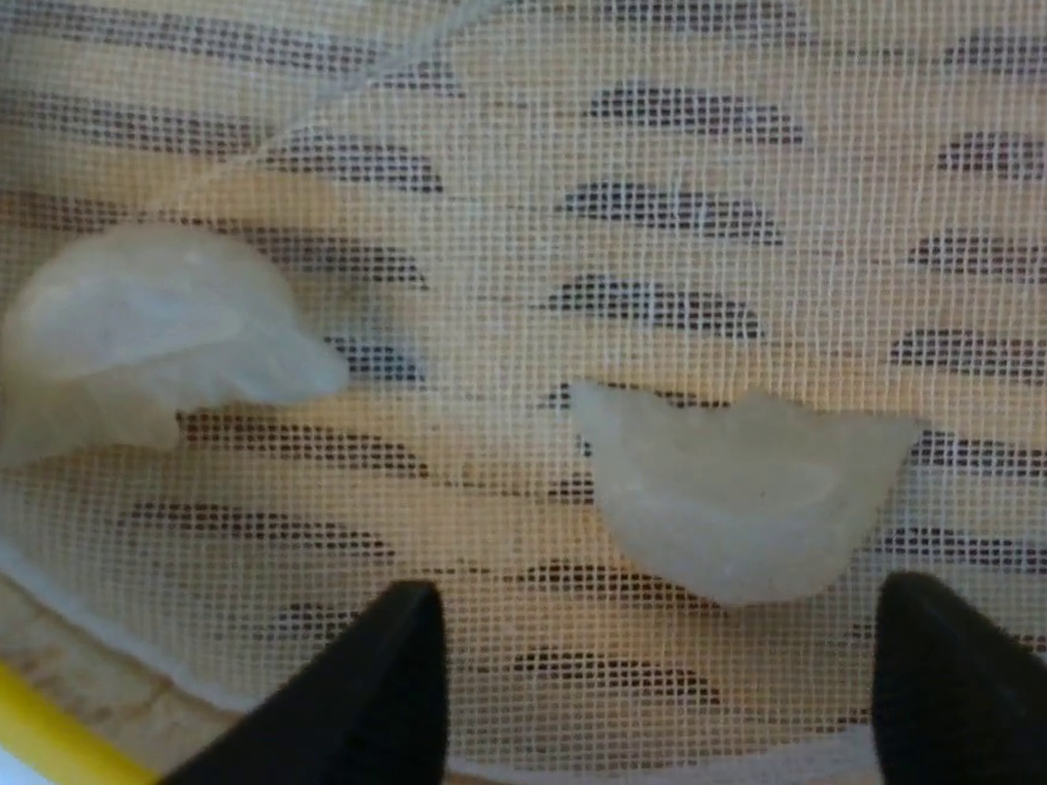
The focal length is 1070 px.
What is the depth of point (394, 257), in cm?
15.1
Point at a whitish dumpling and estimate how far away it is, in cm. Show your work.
Position in the image: (155, 332)
Opposite edges: (154, 223), (177, 443)
Apparent span = sqrt((177 - 154)^2 + (443 - 223)^2) = 221 px
Actual span: about 3.0 cm
Distance = focal length * actual span / apparent span = 1070 * 3.0 / 221 = 14.5 cm
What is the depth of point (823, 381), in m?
0.15
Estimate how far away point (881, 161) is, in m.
0.15
